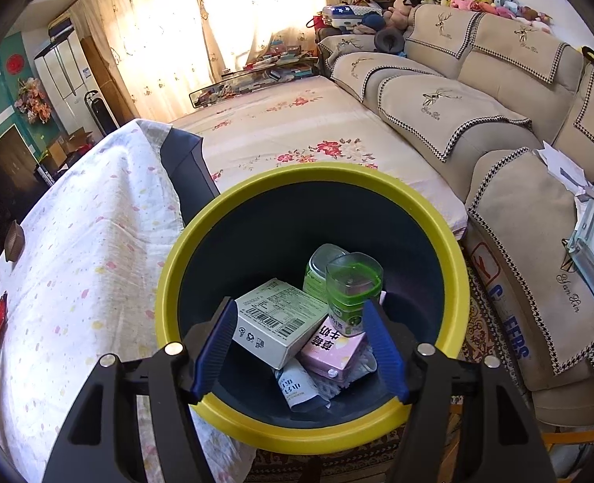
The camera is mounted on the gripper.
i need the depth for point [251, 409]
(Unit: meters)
It's about 0.135 meters away.
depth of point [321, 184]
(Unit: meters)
Approximately 0.224 meters.
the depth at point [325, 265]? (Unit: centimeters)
It's roughly 26.6 centimeters from the lens.
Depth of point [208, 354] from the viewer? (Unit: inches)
Around 2.8 inches.
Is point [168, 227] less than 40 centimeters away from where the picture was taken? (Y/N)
Y
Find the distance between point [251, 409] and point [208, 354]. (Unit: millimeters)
Estimated: 100 millimeters.
